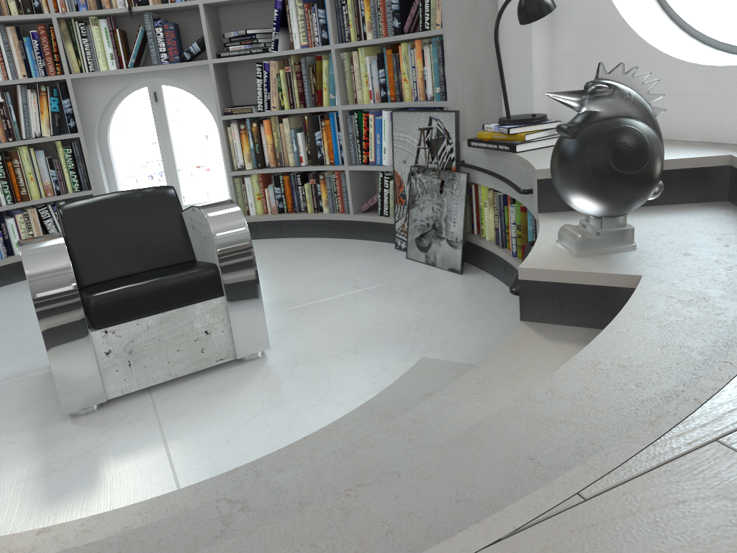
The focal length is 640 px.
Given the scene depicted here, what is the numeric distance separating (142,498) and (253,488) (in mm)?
753

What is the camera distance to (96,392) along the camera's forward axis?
2.38m

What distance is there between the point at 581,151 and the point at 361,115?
2.50 meters

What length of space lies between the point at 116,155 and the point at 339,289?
25839mm

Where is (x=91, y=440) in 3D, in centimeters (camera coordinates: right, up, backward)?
(-96, -64, -222)

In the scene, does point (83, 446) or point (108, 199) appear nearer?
point (83, 446)

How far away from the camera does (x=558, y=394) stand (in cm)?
120

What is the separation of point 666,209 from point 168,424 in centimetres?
197

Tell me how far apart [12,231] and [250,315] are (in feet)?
8.10

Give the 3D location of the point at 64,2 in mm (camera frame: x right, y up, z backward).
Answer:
(-1956, 1638, -4103)

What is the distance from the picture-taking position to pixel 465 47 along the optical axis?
3415 mm

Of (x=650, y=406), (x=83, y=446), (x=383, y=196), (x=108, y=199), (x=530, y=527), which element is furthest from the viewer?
(x=383, y=196)

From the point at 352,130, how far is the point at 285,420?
242 cm

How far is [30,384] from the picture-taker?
271 cm

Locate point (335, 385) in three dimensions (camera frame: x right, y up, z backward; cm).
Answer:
(-12, -49, -242)

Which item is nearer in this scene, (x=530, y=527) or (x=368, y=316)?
(x=530, y=527)

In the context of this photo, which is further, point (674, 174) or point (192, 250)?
point (192, 250)

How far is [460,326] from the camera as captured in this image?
282 centimetres

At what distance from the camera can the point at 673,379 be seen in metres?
1.21

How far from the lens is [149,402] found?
2.45 metres

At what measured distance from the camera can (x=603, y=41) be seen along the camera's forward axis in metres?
3.01

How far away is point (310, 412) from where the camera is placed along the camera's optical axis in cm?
224

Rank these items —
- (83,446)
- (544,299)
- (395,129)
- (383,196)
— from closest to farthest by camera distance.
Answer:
(544,299)
(83,446)
(395,129)
(383,196)
